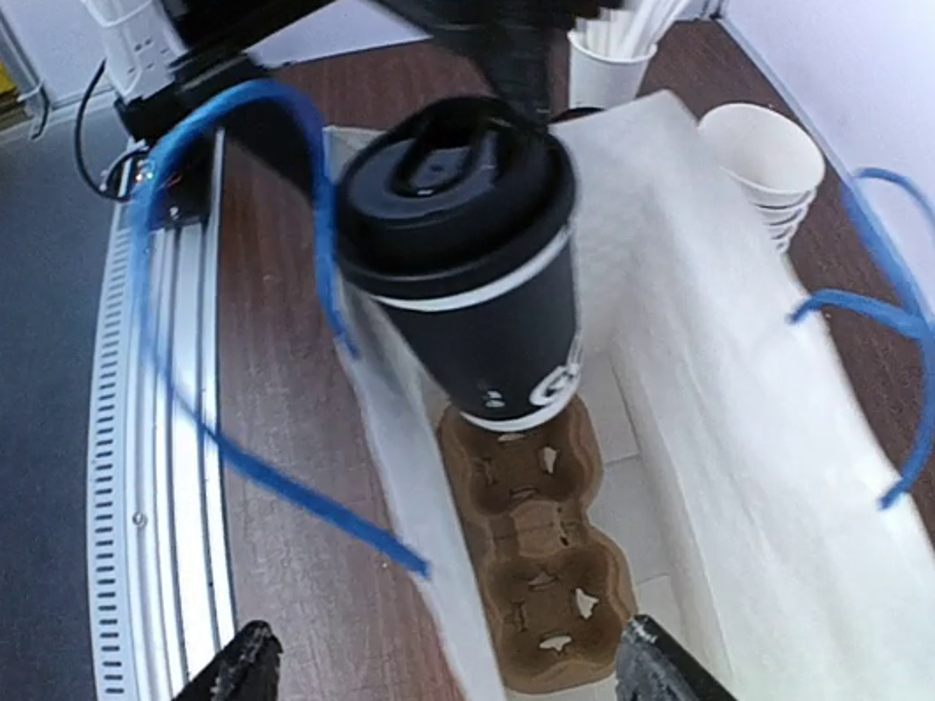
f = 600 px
[request] What's the along-axis gap between the gripper tips and the takeout coffee at (467, 259)?
[reply] 4.1 inches.
[request] Aligning with the takeout coffee at (467, 259). Lateral correction? Vertical correction?
[reply] Right by 0.2 inches and up by 1.5 inches.
